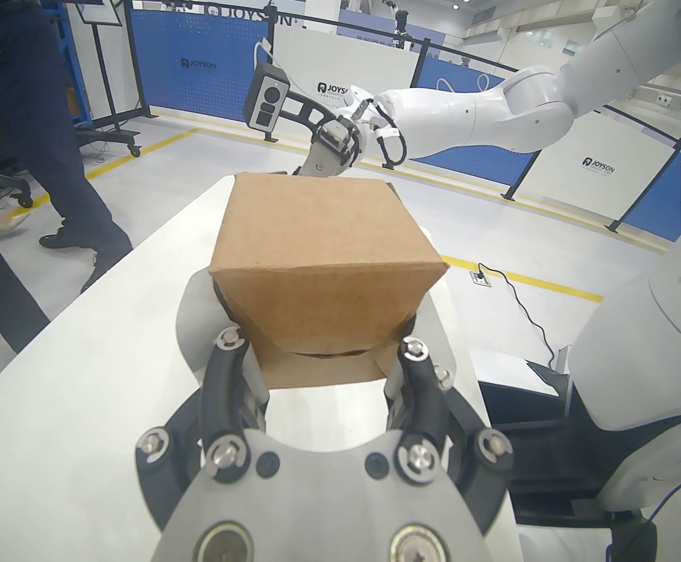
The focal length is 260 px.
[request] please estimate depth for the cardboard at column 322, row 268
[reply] 3 inches from the camera.
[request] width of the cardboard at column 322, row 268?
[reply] 3 inches, roughly.
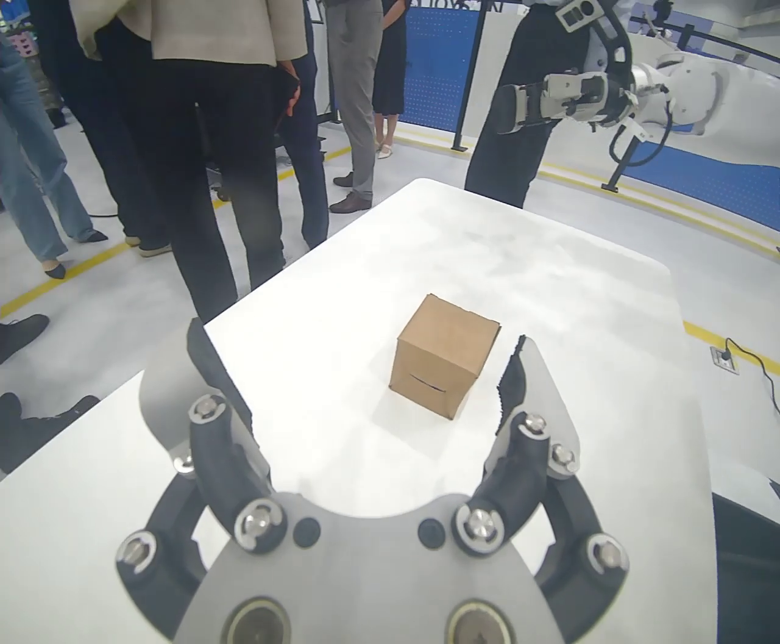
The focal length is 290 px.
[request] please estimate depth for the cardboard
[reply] 11 inches from the camera.
